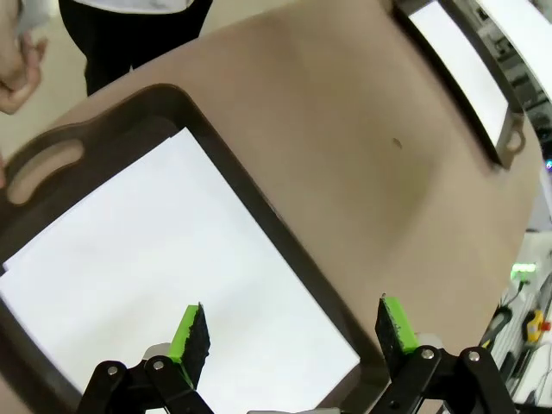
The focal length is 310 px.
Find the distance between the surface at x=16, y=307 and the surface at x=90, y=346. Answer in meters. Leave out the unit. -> 0.075
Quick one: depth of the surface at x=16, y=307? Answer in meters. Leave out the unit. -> 0.189
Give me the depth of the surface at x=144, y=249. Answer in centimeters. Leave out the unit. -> 24.6
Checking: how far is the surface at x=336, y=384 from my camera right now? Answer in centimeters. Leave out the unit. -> 29.4
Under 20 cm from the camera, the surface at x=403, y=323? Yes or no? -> Yes
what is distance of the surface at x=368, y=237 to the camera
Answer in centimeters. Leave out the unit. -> 34.4
